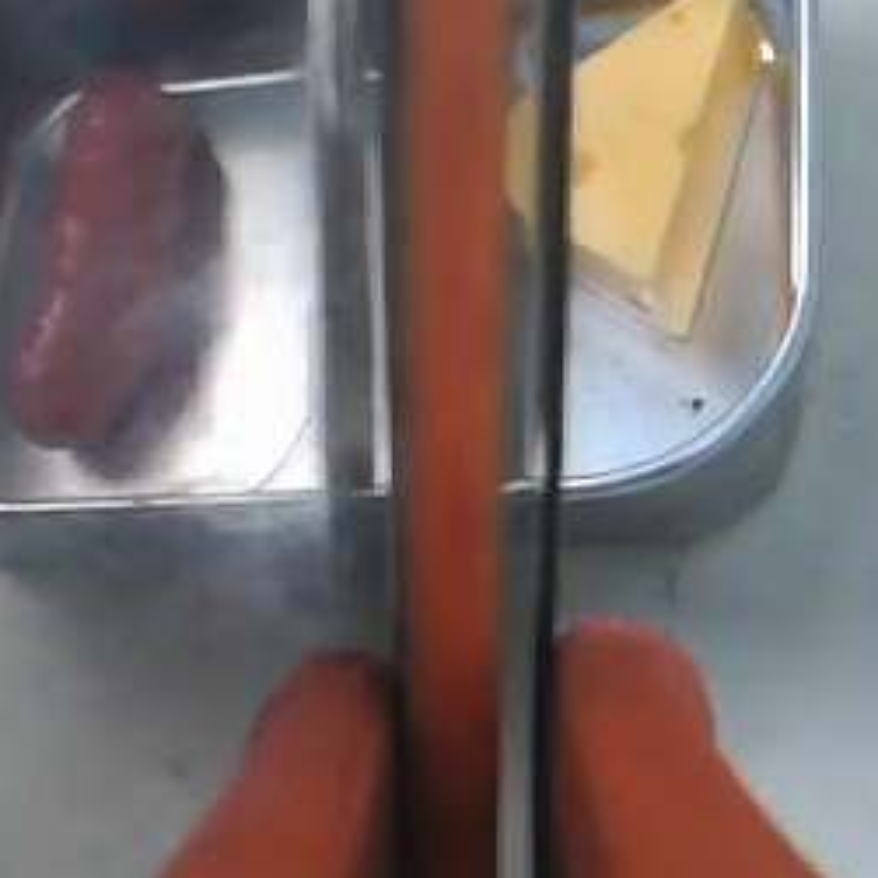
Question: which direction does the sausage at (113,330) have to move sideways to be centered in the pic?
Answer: right

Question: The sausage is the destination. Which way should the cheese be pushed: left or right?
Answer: left

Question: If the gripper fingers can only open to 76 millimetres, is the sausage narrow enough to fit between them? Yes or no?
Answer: yes

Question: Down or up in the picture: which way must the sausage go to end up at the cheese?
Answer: up

